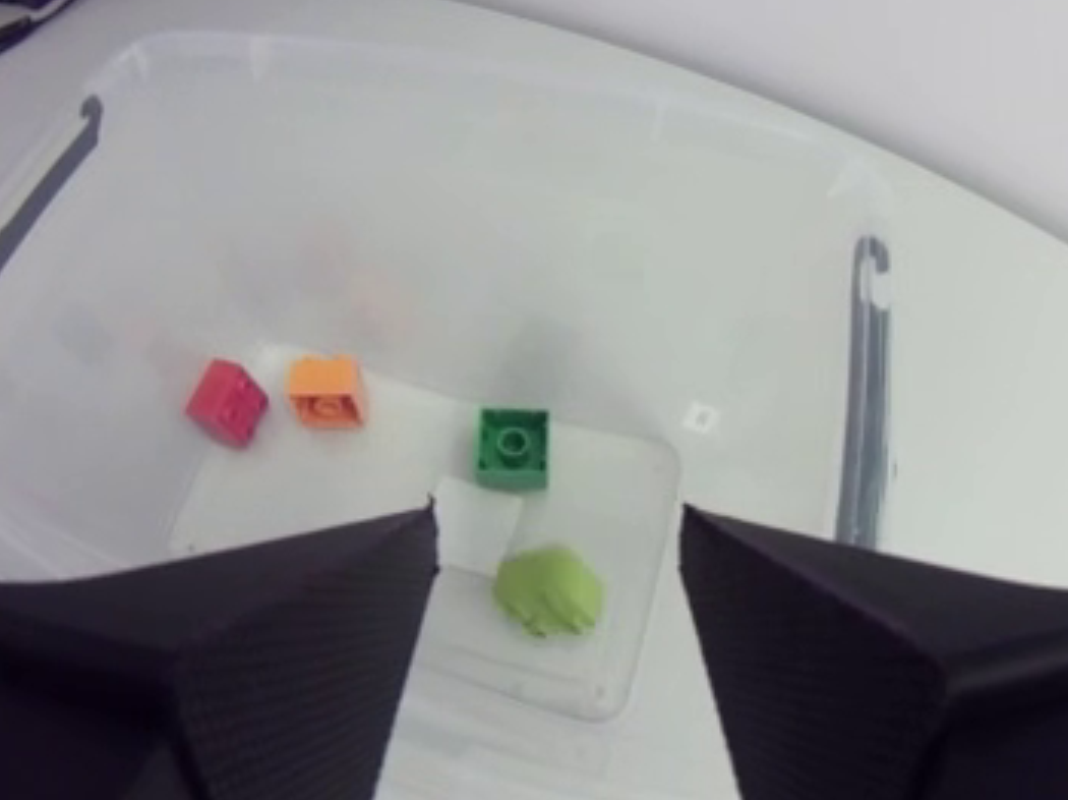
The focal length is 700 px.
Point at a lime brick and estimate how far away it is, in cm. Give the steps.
Position in the image: (547, 587)
Opposite edges: (492, 590), (605, 590)
Size in the image = 605 − 492 = 113 px
Real size ≈ 4.6 cm
Depth = focal length × real size ÷ size in the image = 700 × 4.6 ÷ 113 = 28.5 cm
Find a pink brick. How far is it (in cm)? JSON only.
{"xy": [224, 401], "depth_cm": 29.4}
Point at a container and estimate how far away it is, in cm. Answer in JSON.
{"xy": [532, 105], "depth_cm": 20.5}
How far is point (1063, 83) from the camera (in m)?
0.348
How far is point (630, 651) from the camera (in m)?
0.275
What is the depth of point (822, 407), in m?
0.178
